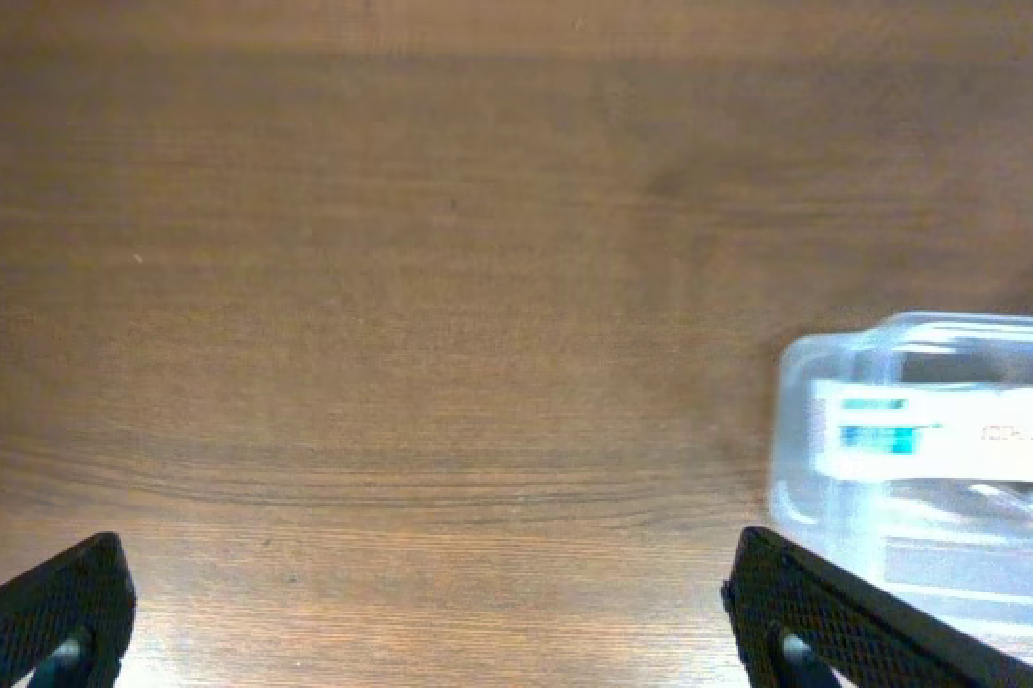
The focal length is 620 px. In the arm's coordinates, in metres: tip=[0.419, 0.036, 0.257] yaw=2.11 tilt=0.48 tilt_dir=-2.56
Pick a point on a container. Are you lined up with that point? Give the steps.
Container: at (907, 451)
Spot straight below the gripper: (444, 416)
Gap right in the picture ≈ 0.240 m
Gap up in the picture ≈ -0.014 m
Picture right, in the arm's axes = (cos(yaw), sin(yaw)) = (cos(2.11), sin(2.11)) = (-0.513, 0.858)
Picture up, in the arm's axes = (-sin(yaw), cos(yaw)) = (-0.858, -0.513)
Move = gap right · picture right + gap up · picture up = 0.240 · (-0.513, 0.858) + (-0.014) · (-0.858, -0.513) = (-0.111, 0.213) m
Goal = tip + move = (0.419, 0.036) + (-0.111, 0.213) = (0.308, 0.249) m
Length of the move = √((-0.111)² + 0.213²) = 0.240 m
Lined up (within 0.02 m)? 0.240 ≥ 0.02, so no
